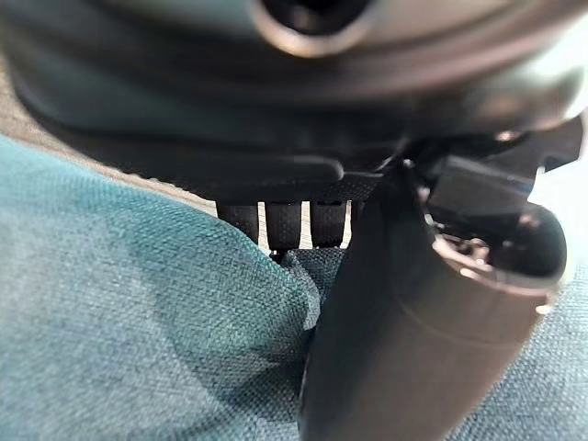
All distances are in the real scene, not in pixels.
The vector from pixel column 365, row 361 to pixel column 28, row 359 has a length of 105 millimetres.
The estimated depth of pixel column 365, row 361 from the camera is 77 millimetres.
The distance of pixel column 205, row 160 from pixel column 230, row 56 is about 22 millimetres.
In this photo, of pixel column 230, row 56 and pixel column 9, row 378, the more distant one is pixel column 9, row 378.
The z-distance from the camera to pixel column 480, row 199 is 67 millimetres.
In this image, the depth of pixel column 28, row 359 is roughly 87 millimetres.
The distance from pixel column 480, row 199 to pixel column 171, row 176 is 75 millimetres.
